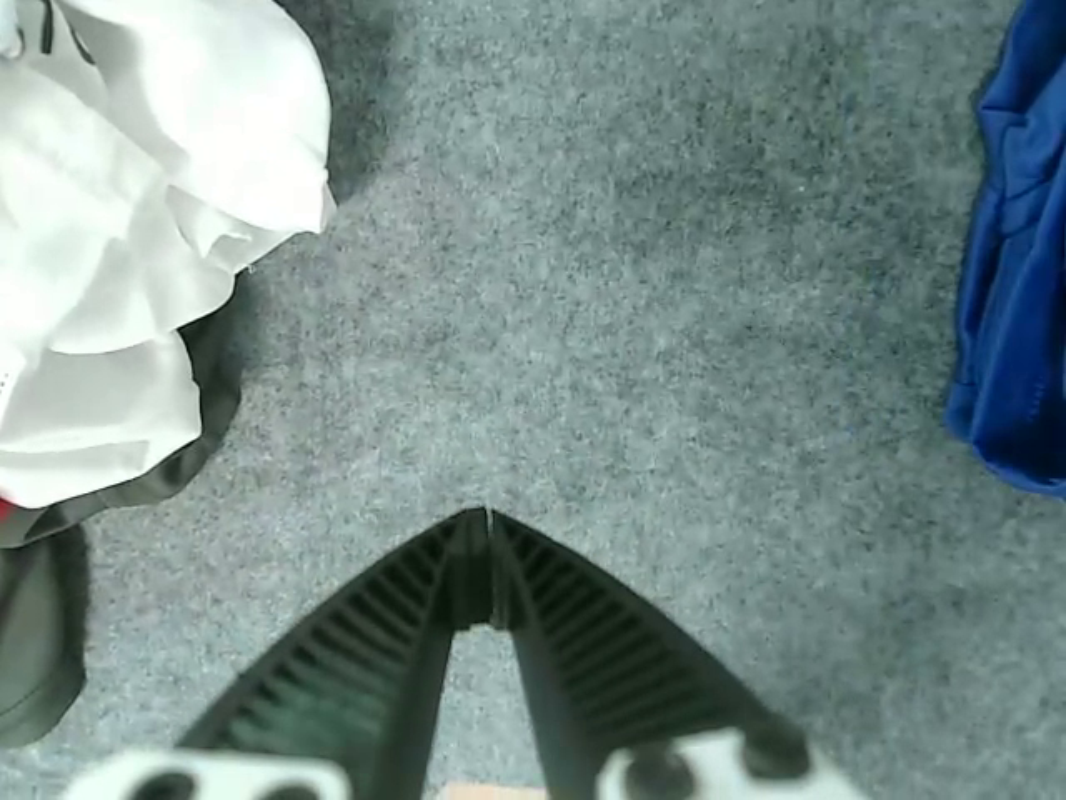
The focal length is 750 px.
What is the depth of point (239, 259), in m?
0.20
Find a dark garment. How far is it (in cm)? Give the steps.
Location: (1008, 400)
Endpoints: (1006, 35), (1006, 479)
Span in the image = 479 − 35 = 444 px
Physical span ≈ 11.9 cm
Depth = focal length × physical span ÷ span in the image = 750 × 11.9 ÷ 444 = 20.1 cm
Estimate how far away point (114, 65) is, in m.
0.15
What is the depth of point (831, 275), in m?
0.22
